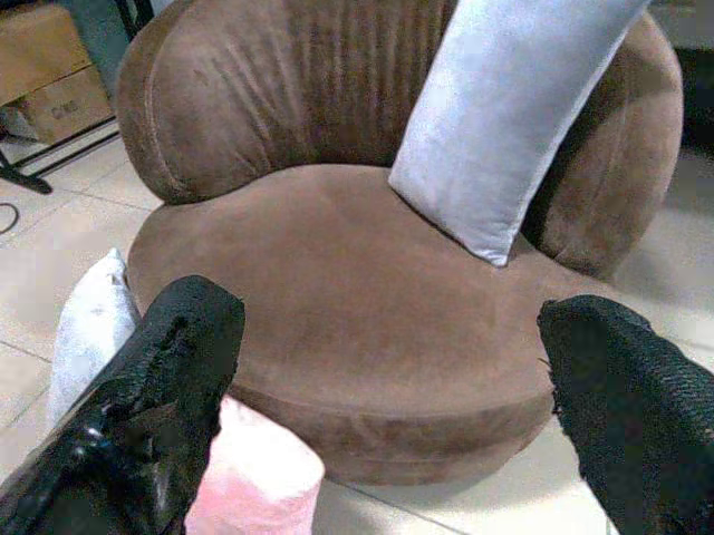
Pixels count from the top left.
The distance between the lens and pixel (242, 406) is 571 mm.
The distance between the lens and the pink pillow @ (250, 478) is 508 mm.
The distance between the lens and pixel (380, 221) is 734 mm.
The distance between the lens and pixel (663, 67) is 584 mm.
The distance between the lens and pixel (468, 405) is 526 mm.
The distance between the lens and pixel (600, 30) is 500 mm.
